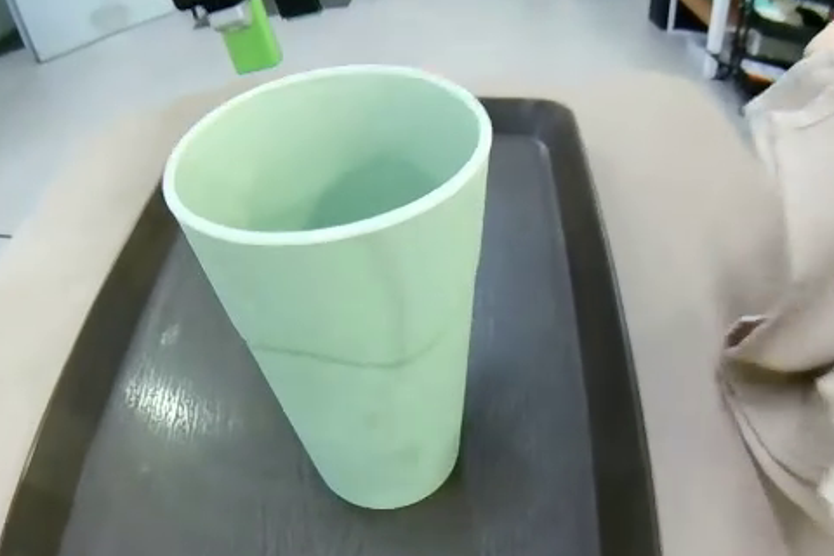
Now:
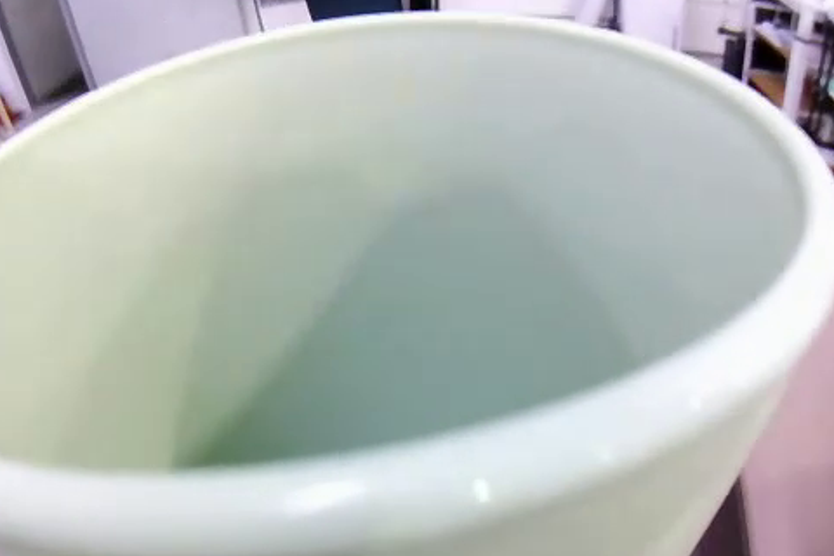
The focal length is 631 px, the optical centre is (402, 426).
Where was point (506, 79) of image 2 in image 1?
out of view
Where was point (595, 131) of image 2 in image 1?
out of view
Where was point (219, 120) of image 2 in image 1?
out of view
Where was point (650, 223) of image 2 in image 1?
out of view
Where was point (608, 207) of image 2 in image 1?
out of view
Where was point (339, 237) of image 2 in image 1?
out of view
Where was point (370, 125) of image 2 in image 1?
out of view
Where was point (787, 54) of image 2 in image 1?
out of view
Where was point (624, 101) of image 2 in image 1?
out of view
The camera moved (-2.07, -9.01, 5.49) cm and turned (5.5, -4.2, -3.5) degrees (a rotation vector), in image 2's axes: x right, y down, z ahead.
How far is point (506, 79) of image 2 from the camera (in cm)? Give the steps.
In image 1: out of view, so can't triangulate
Estimated depth ≈ 9.3 cm
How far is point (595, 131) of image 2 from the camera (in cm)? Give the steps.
In image 1: out of view, so can't triangulate
Estimated depth ≈ 8.8 cm
